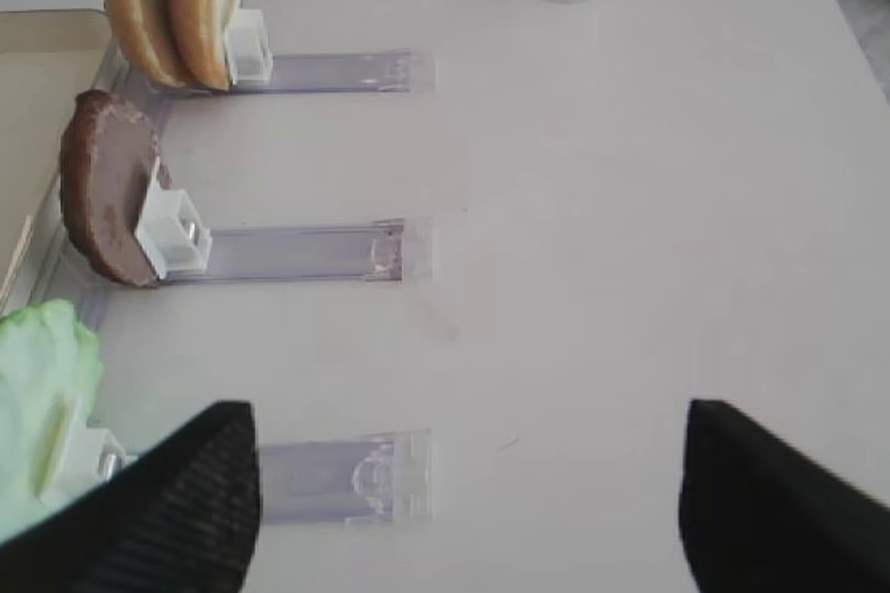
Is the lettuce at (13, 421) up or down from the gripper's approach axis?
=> down
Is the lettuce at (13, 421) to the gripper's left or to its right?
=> left
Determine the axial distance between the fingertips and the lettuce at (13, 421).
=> 131 mm
